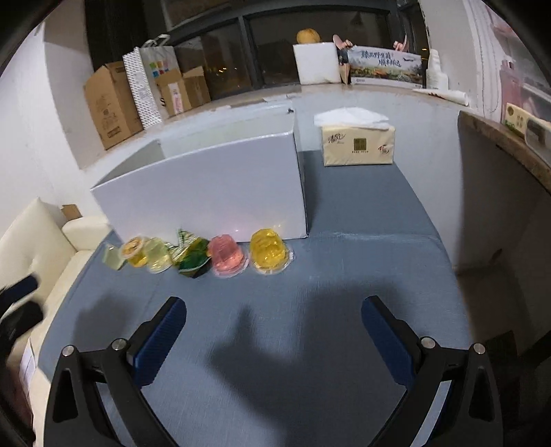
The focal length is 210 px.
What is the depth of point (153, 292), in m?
0.22
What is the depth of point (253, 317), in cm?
17.9
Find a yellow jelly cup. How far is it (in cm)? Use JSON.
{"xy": [269, 250], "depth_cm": 20.6}
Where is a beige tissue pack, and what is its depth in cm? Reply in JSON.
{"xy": [357, 144], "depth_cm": 31.7}
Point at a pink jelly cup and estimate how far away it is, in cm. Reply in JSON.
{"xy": [227, 254], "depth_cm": 21.3}
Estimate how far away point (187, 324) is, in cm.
18.2
